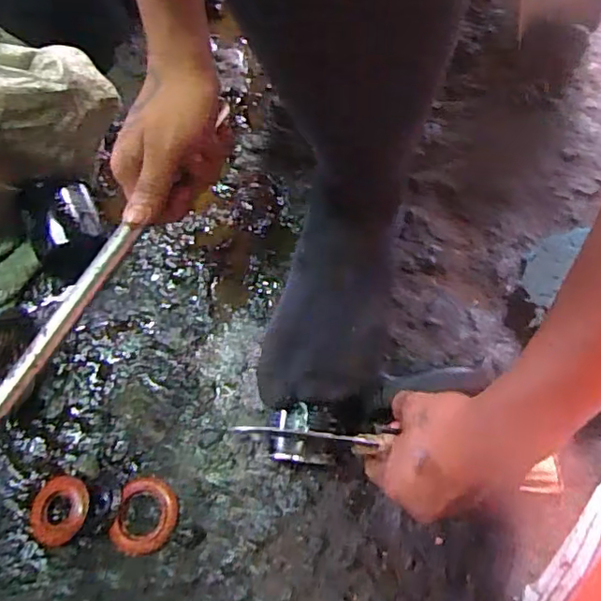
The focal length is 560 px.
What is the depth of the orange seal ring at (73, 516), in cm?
45.3
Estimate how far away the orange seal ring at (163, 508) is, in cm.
45.3
